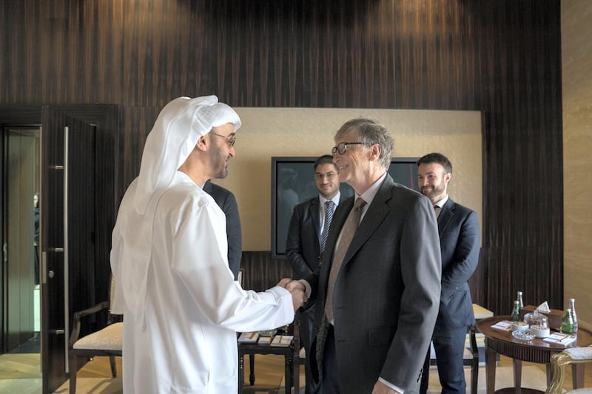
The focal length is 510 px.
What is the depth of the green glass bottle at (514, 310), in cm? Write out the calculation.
Opposite edges: (516, 299), (514, 321)
True span ≈ 15.6 cm
Span in the image = sqrt((516 - 514)^2 + (321 - 299)^2) = 22 px
Distance = focal length * true span / span in the image = 510 * 15.6 / 22 = 361.6 cm
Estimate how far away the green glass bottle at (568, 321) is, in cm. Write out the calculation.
Opposite edges: (568, 308), (570, 334)
True span ≈ 17.2 cm
Span in the image = sqrt((570 - 568)^2 + (334 - 308)^2) = 26 px
Distance = focal length * true span / span in the image = 510 * 17.2 / 26 = 337.4 cm
